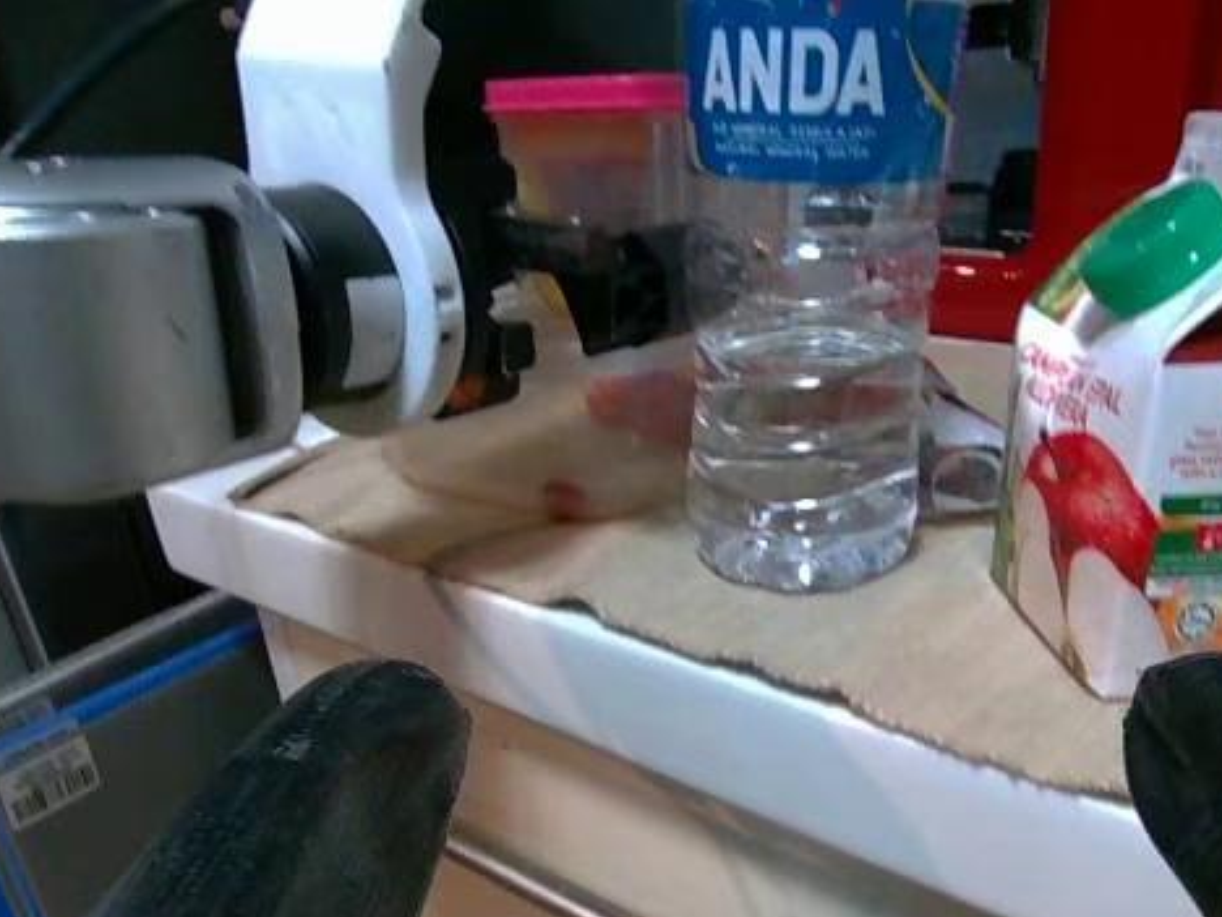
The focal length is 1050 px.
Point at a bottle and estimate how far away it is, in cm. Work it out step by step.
Position in the image: (810, 335)
Opposite edges: (690, 295), (928, 295)
Size in pixels = 928 - 690 = 238 px
Real size ≈ 5.7 cm
Distance = focal length * real size / size in pixels = 1050 * 5.7 / 238 = 25.1 cm
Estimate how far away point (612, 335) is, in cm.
26.8
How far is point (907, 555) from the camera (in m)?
0.287
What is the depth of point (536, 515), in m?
0.327
